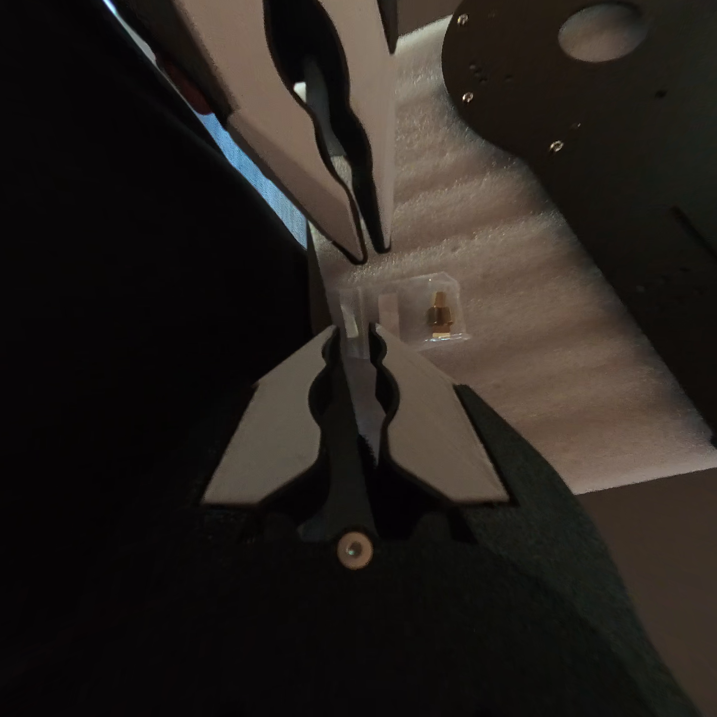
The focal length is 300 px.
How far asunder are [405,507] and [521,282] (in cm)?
12.1

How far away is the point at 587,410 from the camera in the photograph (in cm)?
12.7

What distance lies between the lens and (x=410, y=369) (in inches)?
4.04

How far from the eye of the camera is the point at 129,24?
82 mm

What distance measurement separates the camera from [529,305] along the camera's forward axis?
0.462 feet

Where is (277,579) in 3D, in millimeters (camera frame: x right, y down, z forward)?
(-13, 35, 48)

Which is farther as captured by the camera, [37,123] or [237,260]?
[237,260]

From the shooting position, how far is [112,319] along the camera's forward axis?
0.344ft

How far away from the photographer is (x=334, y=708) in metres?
0.04

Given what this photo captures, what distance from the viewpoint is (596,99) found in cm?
14.6

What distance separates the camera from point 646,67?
14.4cm

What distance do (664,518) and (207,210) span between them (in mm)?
237

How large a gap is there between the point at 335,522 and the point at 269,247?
150 mm

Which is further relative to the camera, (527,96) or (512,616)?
(527,96)

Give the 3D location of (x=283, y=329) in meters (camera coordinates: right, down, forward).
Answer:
(-0.040, -0.016, 0.163)

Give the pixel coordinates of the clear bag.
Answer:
(407,314)

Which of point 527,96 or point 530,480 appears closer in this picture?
point 530,480

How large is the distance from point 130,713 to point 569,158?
21.6cm
